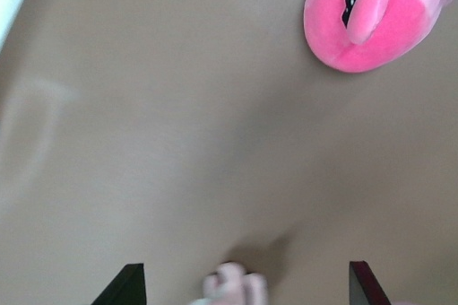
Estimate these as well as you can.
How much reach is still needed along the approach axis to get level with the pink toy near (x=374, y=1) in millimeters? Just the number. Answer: 159
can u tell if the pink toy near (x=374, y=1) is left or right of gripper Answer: right
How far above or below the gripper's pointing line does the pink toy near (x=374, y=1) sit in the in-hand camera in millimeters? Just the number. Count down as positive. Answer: -166
